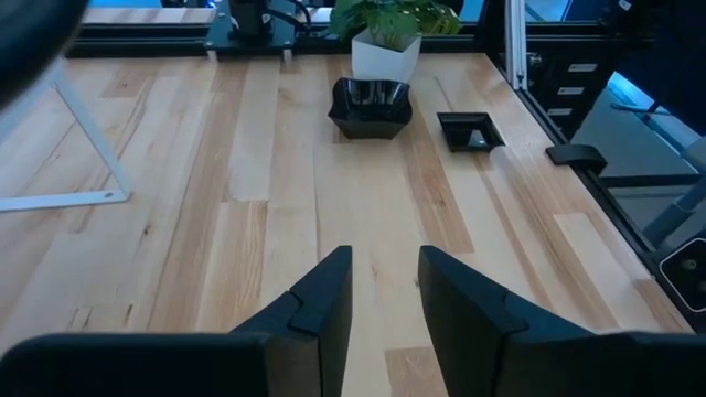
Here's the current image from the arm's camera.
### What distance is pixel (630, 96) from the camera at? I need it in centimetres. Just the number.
219.8

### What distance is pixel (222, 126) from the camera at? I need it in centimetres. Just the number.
41.0

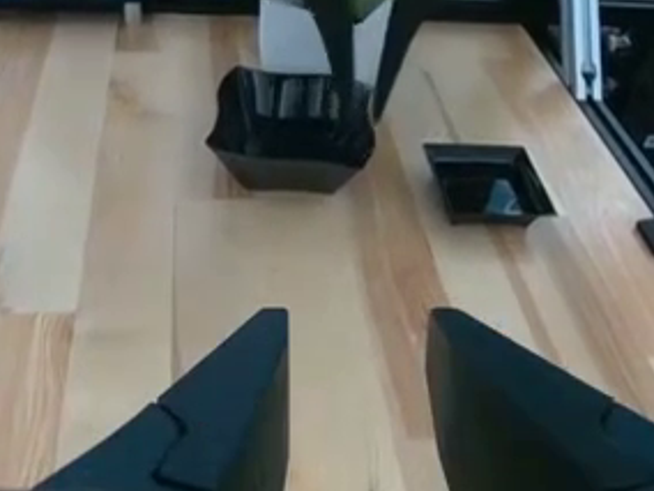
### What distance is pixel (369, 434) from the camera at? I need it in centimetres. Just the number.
31.1

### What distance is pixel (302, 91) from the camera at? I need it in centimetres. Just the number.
44.9

